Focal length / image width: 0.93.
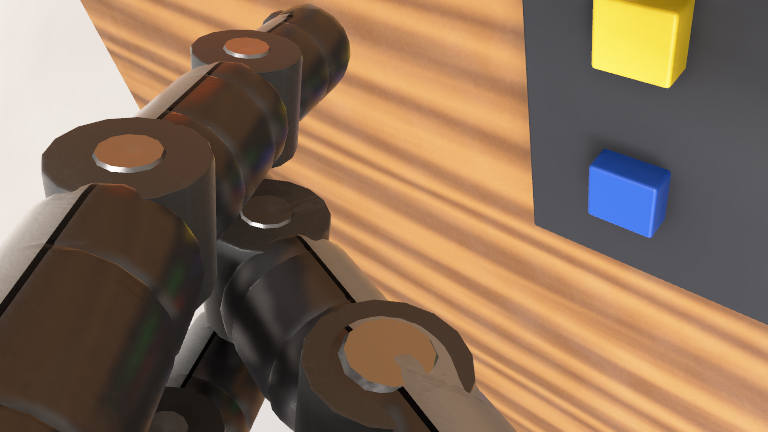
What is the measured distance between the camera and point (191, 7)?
678 millimetres

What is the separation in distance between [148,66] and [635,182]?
0.651 meters

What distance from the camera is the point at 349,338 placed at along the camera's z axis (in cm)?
8.6

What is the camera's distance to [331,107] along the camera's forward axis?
0.630 m

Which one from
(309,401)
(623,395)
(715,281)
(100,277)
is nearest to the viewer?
(100,277)

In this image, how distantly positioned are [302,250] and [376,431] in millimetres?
32

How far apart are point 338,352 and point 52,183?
3.6 centimetres

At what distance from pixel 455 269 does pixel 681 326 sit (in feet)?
0.731

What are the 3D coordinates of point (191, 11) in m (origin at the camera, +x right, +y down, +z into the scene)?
(-0.184, -0.196, 0.683)

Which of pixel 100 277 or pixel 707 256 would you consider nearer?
pixel 100 277

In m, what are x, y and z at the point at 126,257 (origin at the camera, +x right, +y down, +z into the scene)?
(-0.023, 0.004, 0.063)

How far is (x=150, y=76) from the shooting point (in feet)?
2.828

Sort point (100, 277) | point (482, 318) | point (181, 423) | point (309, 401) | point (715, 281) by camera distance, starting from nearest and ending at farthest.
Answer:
point (100, 277) → point (309, 401) → point (181, 423) → point (715, 281) → point (482, 318)

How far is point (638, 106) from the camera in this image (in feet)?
1.149

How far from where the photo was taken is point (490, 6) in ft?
1.406

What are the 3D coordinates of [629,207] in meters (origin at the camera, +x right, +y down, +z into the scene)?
(0.130, -0.004, 0.378)

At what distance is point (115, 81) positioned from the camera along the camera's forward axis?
51.74 inches

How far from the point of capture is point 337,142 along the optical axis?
66.5cm

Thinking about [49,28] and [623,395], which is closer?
[623,395]

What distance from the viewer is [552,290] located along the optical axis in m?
0.591

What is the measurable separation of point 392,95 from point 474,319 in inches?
10.69

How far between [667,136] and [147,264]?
331 millimetres
